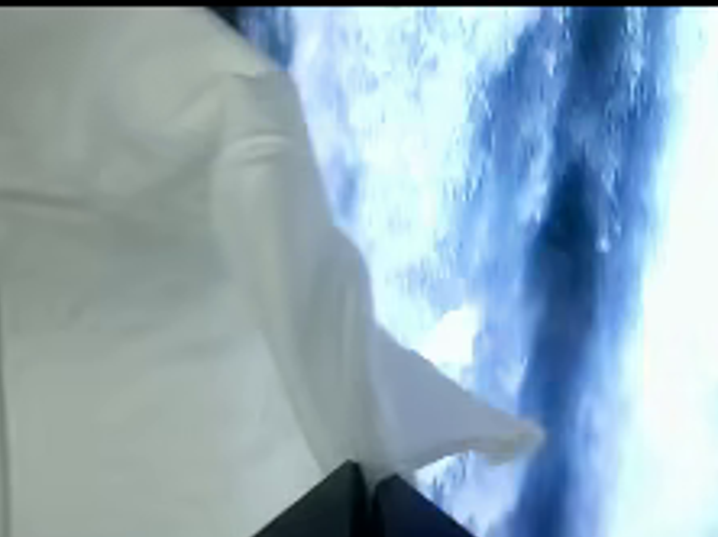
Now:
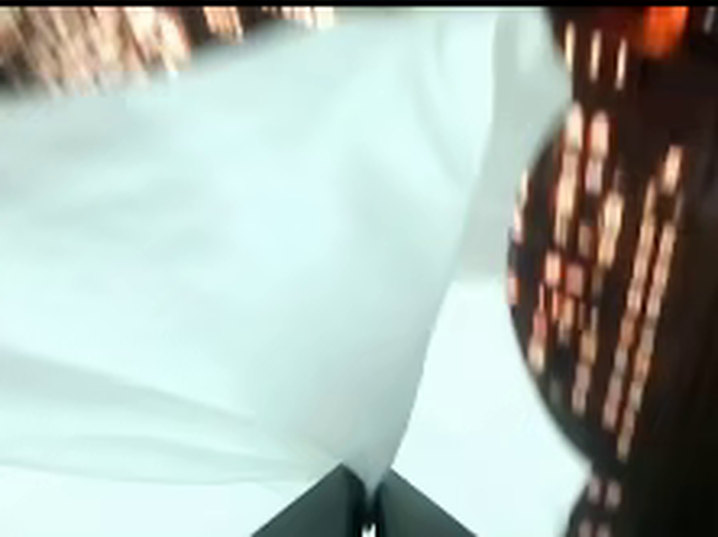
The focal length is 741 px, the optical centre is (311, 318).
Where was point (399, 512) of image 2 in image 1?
on the gripper
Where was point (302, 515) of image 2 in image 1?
on the gripper
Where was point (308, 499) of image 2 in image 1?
on the gripper
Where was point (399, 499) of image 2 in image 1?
on the gripper
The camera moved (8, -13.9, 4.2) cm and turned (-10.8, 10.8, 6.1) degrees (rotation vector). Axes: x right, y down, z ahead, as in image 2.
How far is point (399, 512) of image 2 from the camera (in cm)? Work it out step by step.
In image 1: it moves with the camera, so can't triangulate
Estimated depth ≈ 15.6 cm
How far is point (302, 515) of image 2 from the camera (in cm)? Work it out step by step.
In image 1: it moves with the camera, so can't triangulate
Estimated depth ≈ 15.1 cm
